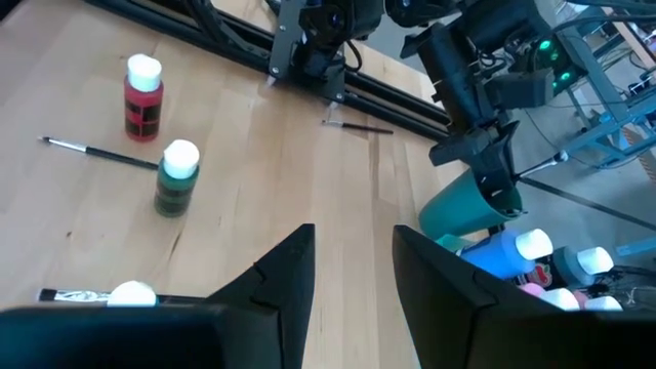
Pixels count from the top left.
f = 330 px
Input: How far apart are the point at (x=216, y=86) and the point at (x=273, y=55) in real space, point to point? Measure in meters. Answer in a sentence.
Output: In the real scene, the point at (x=216, y=86) and the point at (x=273, y=55) are separated by 0.10 m, point to point.
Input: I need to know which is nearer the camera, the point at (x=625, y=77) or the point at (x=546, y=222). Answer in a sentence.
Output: Between the point at (x=625, y=77) and the point at (x=546, y=222), the one that comes first in depth is the point at (x=546, y=222).
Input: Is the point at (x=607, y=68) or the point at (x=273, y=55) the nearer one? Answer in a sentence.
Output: Of the point at (x=607, y=68) and the point at (x=273, y=55), the one in front from the camera's view is the point at (x=273, y=55).
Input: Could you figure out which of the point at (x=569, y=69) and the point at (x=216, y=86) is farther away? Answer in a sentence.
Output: Between the point at (x=569, y=69) and the point at (x=216, y=86), the one lying at greater depth is the point at (x=569, y=69).
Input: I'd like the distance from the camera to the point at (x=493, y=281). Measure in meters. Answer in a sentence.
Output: From the lens, the point at (x=493, y=281) is about 0.07 m away.
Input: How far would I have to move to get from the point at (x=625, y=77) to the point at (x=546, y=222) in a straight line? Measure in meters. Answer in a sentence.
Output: The point at (x=546, y=222) lies at a distance from the point at (x=625, y=77) of about 1.83 m.
